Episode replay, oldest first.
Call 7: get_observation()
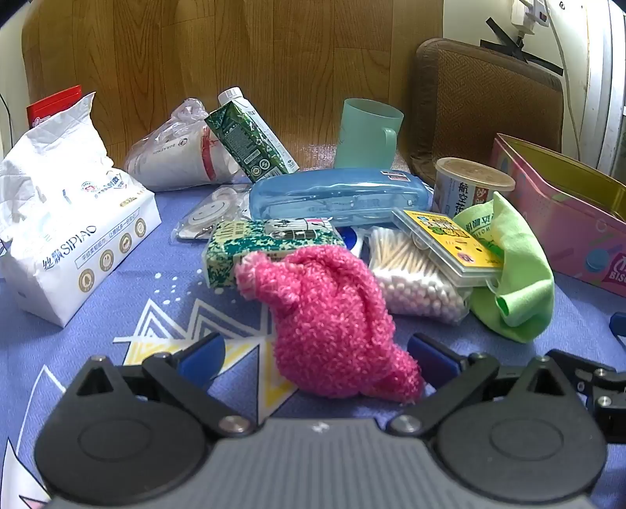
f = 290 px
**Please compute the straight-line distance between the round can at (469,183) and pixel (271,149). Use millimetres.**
210 millimeters

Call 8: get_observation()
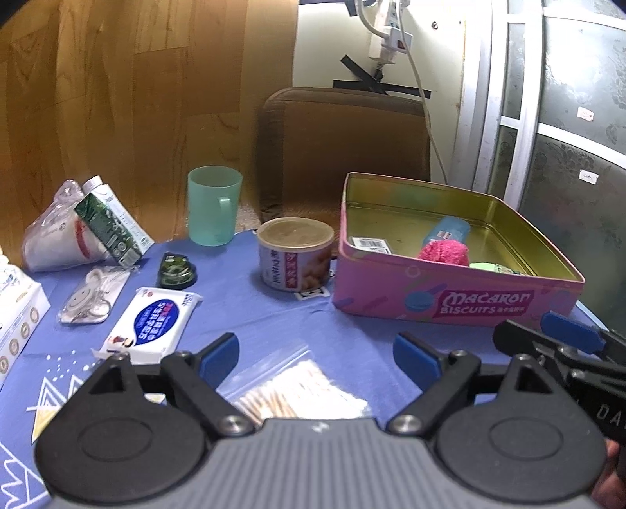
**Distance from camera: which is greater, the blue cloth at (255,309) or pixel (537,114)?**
pixel (537,114)

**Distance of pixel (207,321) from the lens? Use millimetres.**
261 millimeters

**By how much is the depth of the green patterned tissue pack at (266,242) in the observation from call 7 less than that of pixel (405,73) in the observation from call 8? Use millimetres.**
325 millimeters

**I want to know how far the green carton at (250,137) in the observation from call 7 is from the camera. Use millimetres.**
293 millimeters

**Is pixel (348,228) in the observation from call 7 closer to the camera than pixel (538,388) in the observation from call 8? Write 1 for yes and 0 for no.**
0

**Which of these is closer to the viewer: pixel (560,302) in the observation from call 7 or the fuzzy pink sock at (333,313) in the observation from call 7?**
the fuzzy pink sock at (333,313) in the observation from call 7

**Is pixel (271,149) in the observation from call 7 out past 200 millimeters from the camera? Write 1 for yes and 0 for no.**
1

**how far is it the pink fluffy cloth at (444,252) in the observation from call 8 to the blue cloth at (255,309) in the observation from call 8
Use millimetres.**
205 millimeters

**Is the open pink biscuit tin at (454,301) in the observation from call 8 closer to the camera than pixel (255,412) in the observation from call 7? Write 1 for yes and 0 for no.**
0

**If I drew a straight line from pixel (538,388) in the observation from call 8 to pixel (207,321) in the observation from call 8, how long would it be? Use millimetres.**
263 millimeters

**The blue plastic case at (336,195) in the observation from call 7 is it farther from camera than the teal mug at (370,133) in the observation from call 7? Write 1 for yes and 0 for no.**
0

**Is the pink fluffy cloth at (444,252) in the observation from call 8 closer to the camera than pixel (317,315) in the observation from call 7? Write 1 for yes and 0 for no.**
0

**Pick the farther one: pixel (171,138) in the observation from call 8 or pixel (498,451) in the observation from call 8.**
pixel (171,138) in the observation from call 8

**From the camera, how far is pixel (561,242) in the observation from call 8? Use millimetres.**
420 millimeters

